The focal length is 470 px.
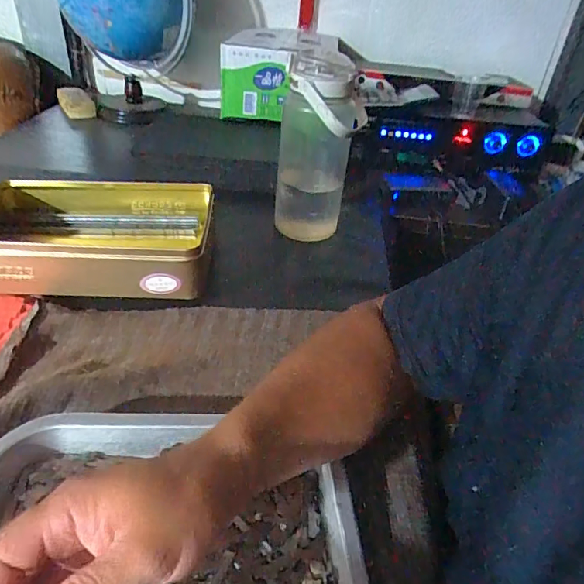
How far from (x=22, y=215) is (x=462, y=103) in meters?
0.90

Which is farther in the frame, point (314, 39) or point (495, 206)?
point (314, 39)

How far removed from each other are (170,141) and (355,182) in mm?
420

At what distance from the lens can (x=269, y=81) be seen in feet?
3.49

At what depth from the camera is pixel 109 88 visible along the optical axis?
137.5 cm

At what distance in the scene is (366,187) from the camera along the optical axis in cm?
96.3

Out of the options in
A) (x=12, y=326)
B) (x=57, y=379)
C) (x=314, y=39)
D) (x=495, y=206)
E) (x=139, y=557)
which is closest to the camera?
(x=139, y=557)

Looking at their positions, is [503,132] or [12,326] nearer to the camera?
[12,326]

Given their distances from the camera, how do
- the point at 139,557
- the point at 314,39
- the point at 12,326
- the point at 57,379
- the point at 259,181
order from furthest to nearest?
the point at 314,39, the point at 259,181, the point at 12,326, the point at 57,379, the point at 139,557

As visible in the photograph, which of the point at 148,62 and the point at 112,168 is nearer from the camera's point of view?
the point at 112,168

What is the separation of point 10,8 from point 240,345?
4.398ft

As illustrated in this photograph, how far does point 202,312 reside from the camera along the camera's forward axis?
1.785 feet

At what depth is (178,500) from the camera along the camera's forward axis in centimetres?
24.0

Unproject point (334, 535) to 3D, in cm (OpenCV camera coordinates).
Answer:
(3.0, 17.1, 33.0)

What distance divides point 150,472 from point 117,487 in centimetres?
1.8

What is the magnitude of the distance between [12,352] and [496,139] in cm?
95.6

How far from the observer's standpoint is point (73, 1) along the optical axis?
3.445 ft

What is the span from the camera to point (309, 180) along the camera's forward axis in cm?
65.5

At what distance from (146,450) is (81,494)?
14.5 cm

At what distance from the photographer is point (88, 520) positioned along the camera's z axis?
0.754ft

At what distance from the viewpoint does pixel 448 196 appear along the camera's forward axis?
2.990 ft

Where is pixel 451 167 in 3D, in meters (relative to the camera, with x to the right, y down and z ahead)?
(0.328, -0.255, 0.963)

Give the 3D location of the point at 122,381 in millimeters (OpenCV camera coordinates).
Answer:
(-159, 84, 440)
